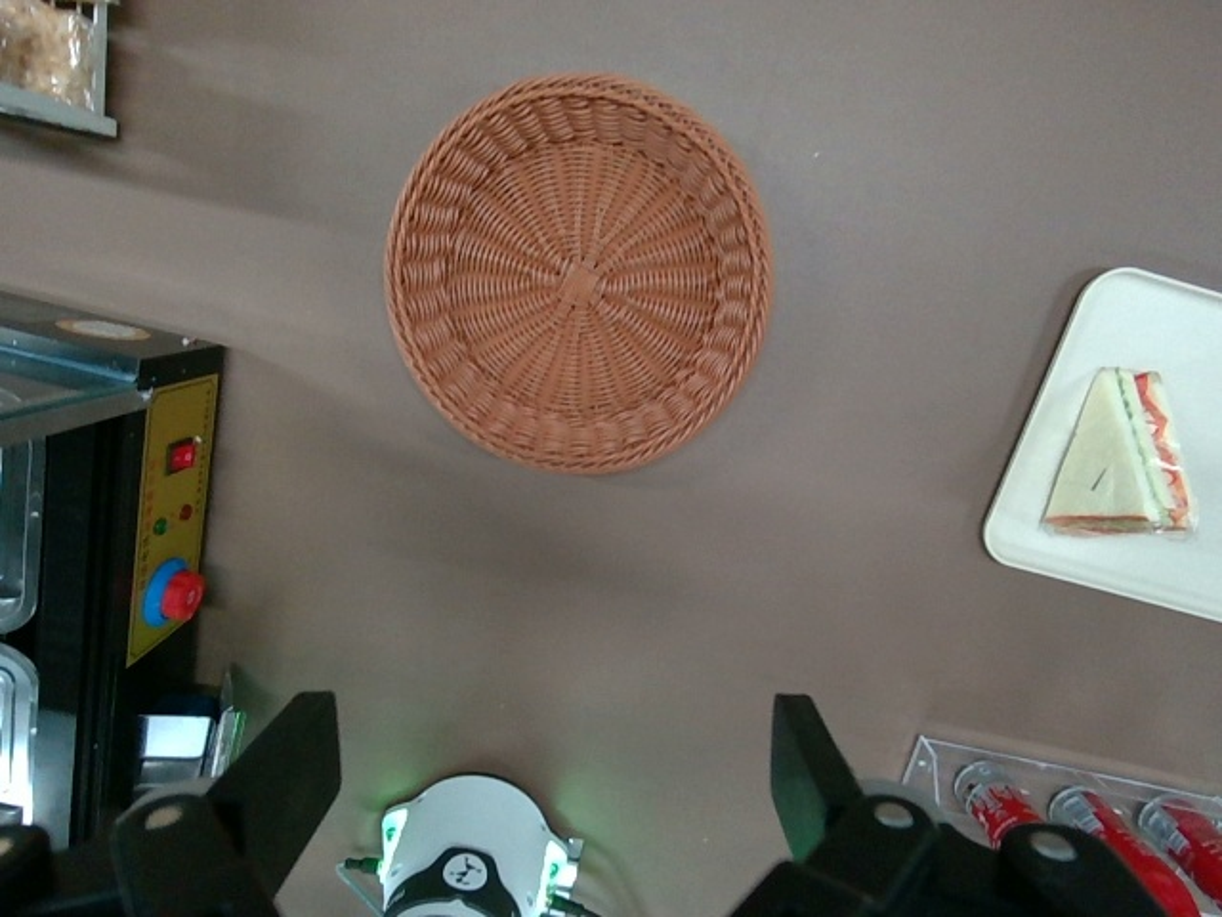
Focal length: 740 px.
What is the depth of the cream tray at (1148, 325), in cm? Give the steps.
Actual size ≈ 27.0 cm
Edges: (1097, 588), (1179, 282)
Size in pixels = √((1179 - 1097)² + (588 - 282)²) = 317 px
Depth = focal length · actual size / size in pixels = 740 · 27.0 / 317 = 63.0 cm
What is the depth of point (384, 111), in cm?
58.2
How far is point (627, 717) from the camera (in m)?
0.716
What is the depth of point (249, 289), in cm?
61.9
